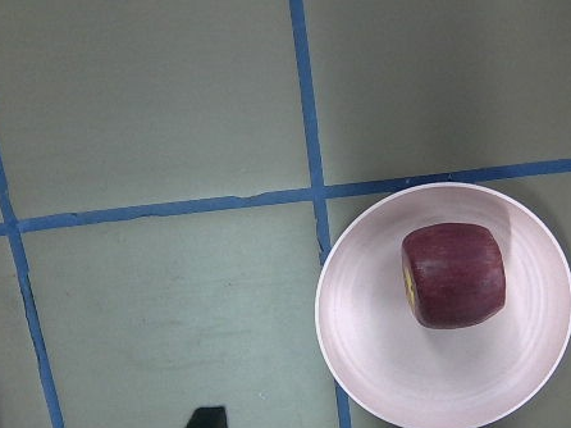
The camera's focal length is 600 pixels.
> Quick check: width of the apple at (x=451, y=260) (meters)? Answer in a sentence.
Width-wise, the apple at (x=451, y=260) comes in at 0.067 m.
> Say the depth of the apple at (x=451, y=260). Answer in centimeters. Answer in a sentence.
In this image, the depth of the apple at (x=451, y=260) is roughly 40.1 cm.
